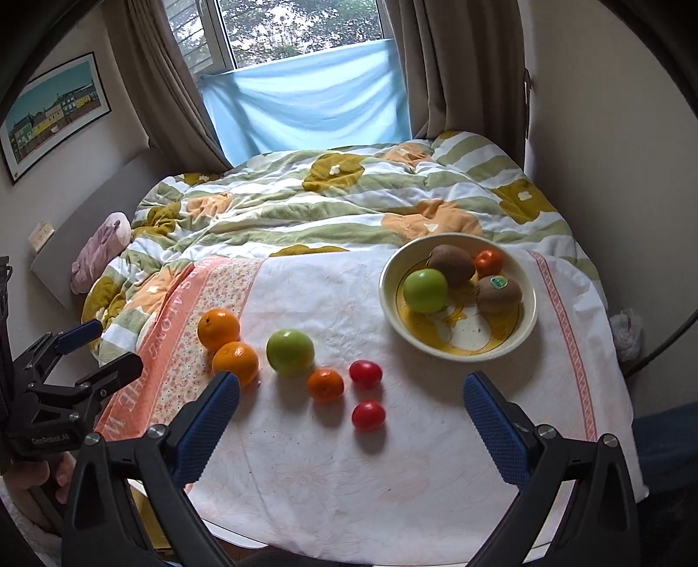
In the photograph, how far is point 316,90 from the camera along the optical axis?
1119mm

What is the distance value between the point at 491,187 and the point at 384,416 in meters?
0.90

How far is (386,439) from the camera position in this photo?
0.770 feet

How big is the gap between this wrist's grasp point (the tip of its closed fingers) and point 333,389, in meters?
0.14

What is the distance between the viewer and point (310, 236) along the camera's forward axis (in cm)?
76.4

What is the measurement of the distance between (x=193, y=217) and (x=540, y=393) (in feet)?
4.03

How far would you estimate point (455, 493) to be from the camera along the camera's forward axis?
0.18 m

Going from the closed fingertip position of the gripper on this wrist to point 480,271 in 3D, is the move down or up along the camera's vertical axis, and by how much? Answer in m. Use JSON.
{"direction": "up", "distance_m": 0.072}

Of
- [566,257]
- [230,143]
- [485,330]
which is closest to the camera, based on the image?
[485,330]

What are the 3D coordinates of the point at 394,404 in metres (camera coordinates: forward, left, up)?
(0.257, -0.046, -0.109)

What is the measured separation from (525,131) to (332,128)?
3.414ft

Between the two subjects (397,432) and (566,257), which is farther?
(566,257)

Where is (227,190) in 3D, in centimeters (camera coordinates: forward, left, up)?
(105.7, 55.5, 49.0)

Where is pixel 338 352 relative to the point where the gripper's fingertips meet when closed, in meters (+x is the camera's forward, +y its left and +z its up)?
(0.179, 0.014, -0.026)

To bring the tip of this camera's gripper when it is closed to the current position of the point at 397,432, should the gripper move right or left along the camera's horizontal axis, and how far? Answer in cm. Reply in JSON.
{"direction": "right", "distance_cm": 4.6}

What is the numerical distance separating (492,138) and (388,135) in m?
0.57

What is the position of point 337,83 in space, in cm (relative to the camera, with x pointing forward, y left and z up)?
(108.0, 6.1, 114.3)

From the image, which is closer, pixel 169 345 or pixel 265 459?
pixel 265 459

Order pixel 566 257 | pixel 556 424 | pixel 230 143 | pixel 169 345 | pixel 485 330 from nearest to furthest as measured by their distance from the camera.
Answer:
pixel 556 424
pixel 485 330
pixel 169 345
pixel 566 257
pixel 230 143

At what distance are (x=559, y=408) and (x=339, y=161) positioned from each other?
1.01 m

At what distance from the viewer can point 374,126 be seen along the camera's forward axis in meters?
1.25

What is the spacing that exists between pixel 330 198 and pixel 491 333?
0.72 m

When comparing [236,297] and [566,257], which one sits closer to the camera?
[236,297]

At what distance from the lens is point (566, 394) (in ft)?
0.70

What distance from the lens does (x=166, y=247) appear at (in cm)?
90.7

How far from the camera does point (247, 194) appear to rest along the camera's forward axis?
99.3cm

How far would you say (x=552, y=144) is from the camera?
75.3 centimetres
